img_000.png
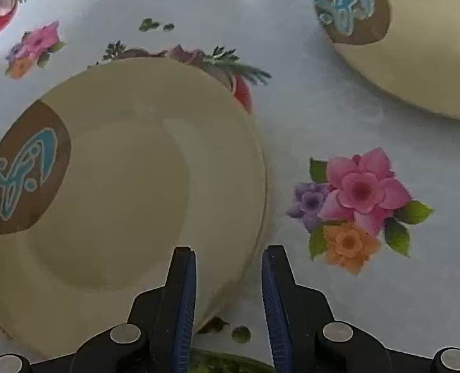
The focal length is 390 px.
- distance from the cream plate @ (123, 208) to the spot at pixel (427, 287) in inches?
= 5.4
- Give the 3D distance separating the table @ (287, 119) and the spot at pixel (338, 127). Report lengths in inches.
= 1.0
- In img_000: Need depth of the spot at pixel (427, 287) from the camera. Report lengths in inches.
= 5.5
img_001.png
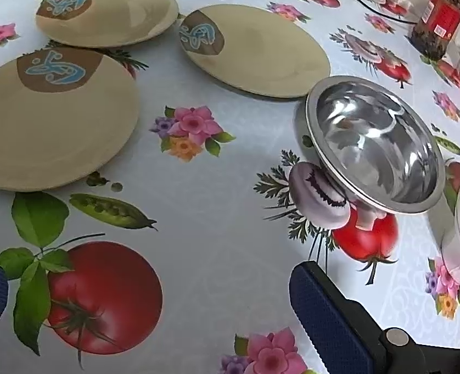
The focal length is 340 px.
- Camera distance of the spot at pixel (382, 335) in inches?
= 3.0
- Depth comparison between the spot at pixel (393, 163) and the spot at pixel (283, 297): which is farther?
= spot at pixel (393, 163)
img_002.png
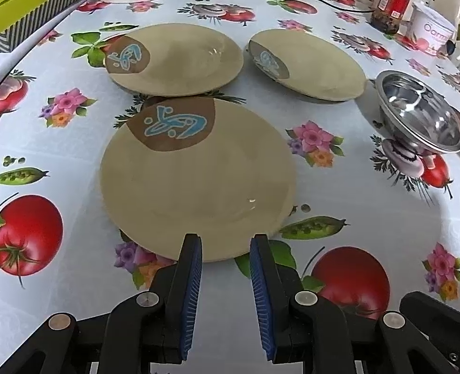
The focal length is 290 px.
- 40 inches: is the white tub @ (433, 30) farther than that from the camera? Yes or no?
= No
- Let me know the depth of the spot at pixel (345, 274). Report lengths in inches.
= 7.7
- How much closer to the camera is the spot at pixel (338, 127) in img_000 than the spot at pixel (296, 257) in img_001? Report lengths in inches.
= 1.5
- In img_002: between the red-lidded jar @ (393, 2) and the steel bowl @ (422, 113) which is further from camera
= red-lidded jar
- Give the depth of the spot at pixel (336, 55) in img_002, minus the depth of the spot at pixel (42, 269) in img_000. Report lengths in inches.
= 6.7
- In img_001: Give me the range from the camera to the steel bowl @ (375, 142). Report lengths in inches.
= 10.8
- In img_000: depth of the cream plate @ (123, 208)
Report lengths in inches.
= 6.9
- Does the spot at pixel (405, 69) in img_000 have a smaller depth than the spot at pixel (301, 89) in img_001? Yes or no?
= Yes
